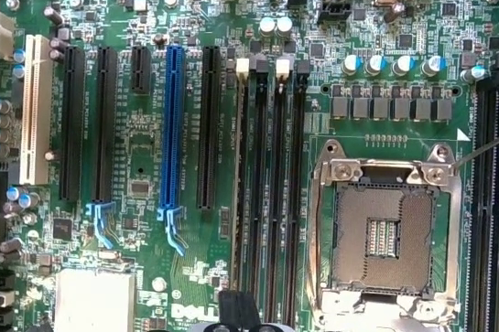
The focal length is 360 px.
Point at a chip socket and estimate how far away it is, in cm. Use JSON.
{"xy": [382, 255], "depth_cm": 19.2}
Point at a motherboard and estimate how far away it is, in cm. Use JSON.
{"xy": [259, 132], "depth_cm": 20.0}
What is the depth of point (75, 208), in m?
0.22
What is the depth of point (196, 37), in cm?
20.7
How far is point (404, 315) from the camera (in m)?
0.19
